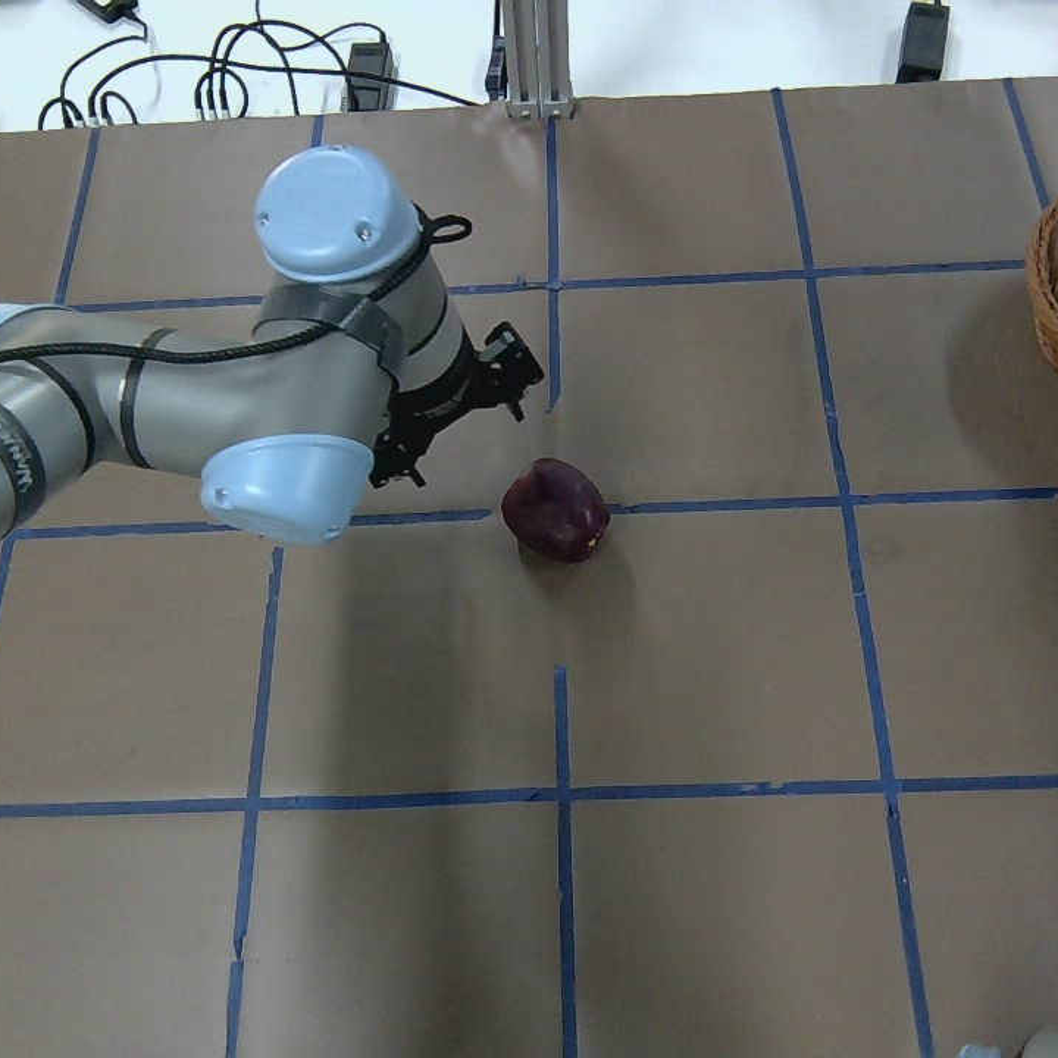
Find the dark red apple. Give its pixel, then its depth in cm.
(556, 513), 81.1 cm
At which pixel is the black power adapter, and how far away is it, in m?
(925, 36), 1.158 m
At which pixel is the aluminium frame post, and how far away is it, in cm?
(538, 78), 102.2 cm
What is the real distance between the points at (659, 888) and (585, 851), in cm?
6.0
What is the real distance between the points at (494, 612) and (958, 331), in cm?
49.8
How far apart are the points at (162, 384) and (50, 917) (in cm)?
48.3
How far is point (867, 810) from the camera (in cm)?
76.9
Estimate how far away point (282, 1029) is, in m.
0.72
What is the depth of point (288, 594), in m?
0.87
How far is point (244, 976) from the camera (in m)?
0.74
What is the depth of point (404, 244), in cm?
52.4
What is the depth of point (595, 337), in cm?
95.4
